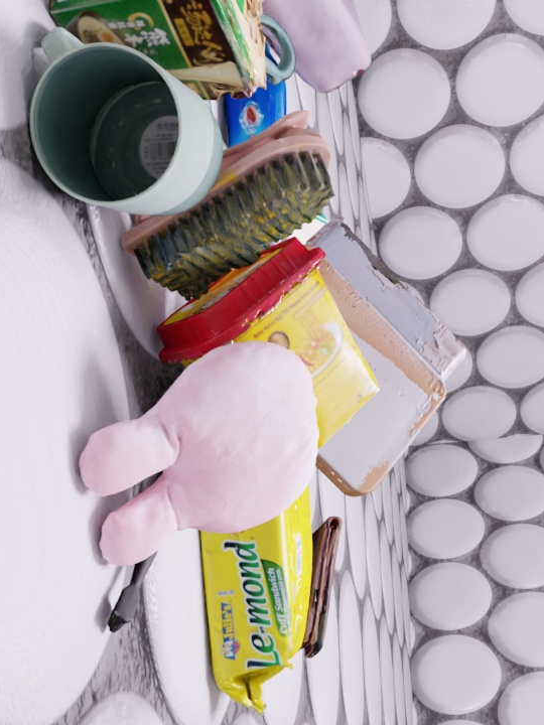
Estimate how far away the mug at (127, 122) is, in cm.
52.5
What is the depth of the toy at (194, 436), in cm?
55.0
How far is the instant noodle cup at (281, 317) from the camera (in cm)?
65.1
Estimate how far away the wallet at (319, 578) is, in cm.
90.4
